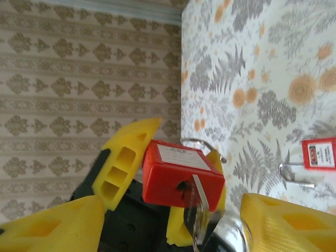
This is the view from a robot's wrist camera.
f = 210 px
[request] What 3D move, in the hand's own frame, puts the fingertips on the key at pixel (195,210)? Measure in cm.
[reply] Right 1.0cm, down 0.1cm, back 0.3cm
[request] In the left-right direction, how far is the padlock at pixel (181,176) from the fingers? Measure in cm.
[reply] Right 0.5cm
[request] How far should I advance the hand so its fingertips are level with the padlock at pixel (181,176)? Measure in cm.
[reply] 0.9cm
